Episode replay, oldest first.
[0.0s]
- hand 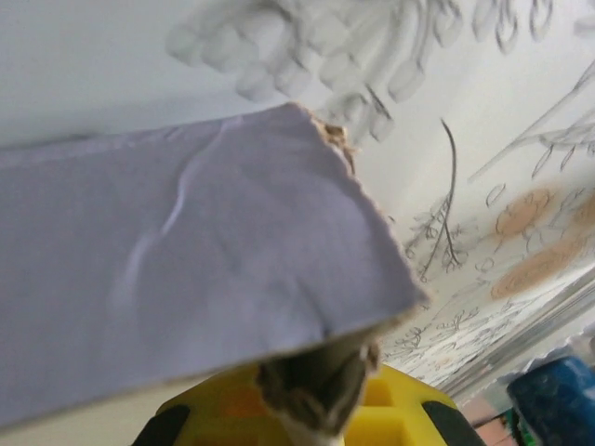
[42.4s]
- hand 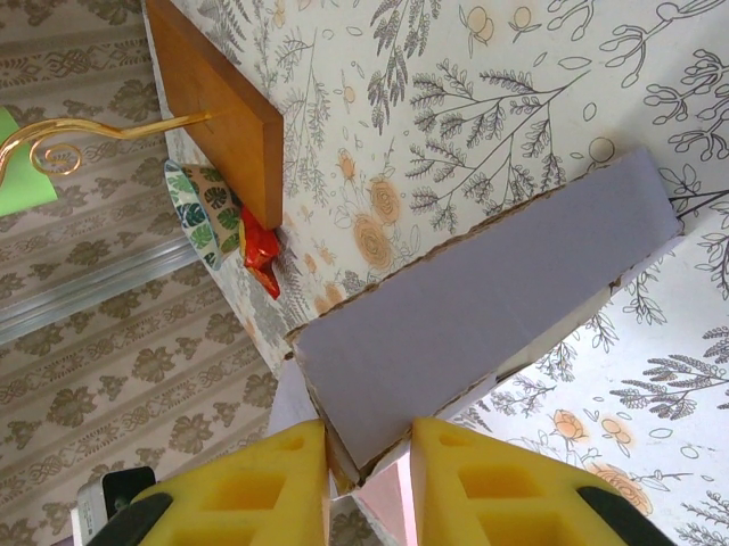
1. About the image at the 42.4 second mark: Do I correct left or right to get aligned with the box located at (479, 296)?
Should be right.
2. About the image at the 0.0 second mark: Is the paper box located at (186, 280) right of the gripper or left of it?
Left.
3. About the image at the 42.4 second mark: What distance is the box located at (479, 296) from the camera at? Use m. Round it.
Approximately 0.10 m.
